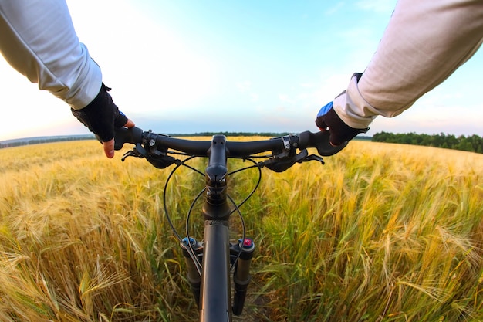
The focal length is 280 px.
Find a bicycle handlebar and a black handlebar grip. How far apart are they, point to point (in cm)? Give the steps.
Bicycle handlebar: pixel (230, 145), depth ≈ 75.0 cm
Black handlebar grip: pixel (319, 143), depth ≈ 77.6 cm
Difference in the image plane ≈ 24.7 cm
Depth difference = 77.6 - 75.0 = 2.6 cm
Distance = √(difference in the image plane² + depth difference²) = √(24.7² + 2.6²) = 24.8 cm
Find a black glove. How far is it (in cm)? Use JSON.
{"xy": [101, 115], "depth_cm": 67.0}
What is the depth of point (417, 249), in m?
1.03
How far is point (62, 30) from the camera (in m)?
0.53
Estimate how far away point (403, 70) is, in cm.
50.7
